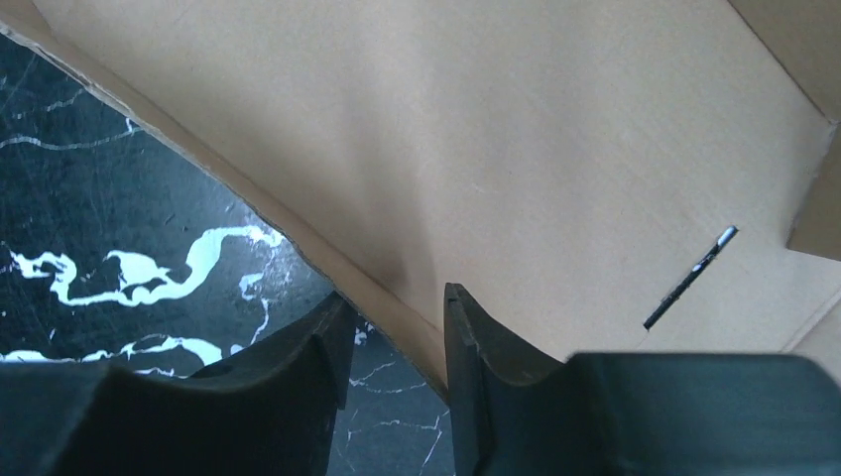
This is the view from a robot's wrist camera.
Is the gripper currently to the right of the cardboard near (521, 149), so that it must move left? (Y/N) N
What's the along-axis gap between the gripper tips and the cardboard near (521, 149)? 0.060 metres
